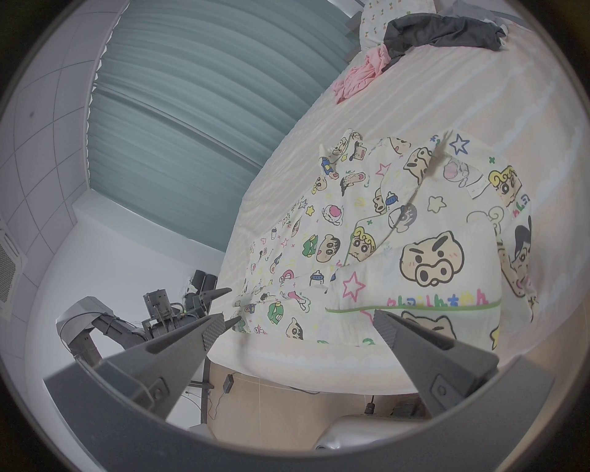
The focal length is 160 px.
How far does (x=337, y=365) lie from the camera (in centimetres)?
15.9

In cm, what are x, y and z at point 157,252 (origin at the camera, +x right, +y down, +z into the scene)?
(-196.8, 23.3, 182.6)

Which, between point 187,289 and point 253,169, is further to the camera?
point 187,289

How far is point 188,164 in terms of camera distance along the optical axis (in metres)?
1.447

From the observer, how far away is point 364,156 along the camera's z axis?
0.252m

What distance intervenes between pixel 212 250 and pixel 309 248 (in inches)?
100.06

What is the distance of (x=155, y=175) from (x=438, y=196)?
7.708 feet

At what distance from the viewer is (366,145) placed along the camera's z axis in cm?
25.3

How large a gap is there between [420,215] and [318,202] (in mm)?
213

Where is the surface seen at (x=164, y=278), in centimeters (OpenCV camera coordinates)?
(-180.5, 59.0, 177.4)

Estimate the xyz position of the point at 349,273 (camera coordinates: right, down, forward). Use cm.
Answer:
(5.4, 3.7, 15.1)

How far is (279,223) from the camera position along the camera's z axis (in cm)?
46.6

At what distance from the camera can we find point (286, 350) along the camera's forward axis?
0.233m

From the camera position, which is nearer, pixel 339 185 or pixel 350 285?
pixel 350 285

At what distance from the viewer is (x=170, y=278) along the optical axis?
6.029 ft

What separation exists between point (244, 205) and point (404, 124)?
1.180 m

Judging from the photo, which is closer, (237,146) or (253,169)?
(237,146)

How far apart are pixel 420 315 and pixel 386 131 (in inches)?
12.48

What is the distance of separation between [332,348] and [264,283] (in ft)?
0.849

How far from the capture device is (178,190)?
164.1 cm

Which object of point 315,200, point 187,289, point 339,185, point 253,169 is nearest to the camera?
point 339,185

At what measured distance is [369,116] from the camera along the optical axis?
316 millimetres

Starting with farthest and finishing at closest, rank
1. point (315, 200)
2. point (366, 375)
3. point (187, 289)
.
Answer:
1. point (187, 289)
2. point (315, 200)
3. point (366, 375)
